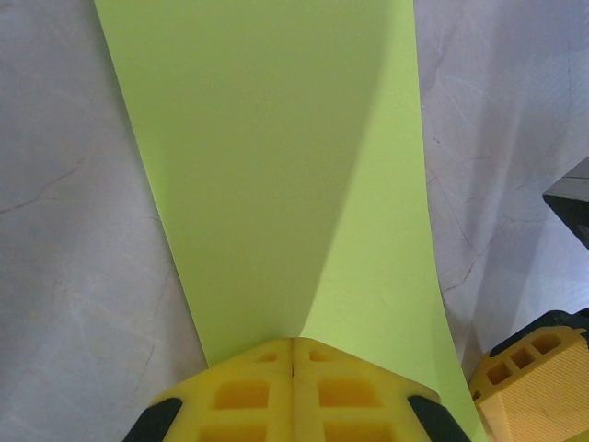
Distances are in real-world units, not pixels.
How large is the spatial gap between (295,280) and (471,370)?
11.9 centimetres

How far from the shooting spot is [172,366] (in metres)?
0.076

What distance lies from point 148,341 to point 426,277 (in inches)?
3.91

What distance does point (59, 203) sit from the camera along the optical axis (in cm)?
6.2

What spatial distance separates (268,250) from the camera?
0.291 feet

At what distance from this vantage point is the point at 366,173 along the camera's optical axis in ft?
0.361

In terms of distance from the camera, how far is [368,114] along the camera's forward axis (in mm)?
110

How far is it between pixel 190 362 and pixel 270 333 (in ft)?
0.068

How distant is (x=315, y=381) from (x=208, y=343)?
2.6 centimetres

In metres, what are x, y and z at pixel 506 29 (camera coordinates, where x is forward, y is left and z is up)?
(0.169, -0.103, 0.091)

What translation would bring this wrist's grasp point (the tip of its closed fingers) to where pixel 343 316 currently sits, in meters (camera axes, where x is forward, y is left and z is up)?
(0.013, -0.015, 0.008)

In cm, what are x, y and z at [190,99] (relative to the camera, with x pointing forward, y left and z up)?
(7.5, 2.0, 2.5)

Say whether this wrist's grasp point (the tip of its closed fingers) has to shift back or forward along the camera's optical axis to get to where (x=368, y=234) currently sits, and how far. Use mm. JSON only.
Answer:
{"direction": "forward", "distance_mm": 19}

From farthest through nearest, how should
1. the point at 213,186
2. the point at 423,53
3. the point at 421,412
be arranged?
the point at 423,53 → the point at 213,186 → the point at 421,412

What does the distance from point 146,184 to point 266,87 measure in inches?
1.45

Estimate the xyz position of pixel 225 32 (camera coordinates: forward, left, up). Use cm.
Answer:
(7.9, 1.4, 4.2)

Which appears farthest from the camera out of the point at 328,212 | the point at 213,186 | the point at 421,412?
the point at 328,212

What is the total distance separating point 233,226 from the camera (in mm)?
83

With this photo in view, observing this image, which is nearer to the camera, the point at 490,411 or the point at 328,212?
the point at 328,212

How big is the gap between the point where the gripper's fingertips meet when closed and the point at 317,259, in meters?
0.027

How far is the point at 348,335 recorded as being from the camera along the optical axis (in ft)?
0.354

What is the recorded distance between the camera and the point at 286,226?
0.092 metres

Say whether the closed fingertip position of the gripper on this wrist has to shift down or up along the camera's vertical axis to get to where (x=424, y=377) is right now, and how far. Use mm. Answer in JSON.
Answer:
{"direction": "down", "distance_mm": 22}

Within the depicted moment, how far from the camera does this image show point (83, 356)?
0.215ft

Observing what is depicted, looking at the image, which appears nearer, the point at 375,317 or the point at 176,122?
the point at 176,122

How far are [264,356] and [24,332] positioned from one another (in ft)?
0.149
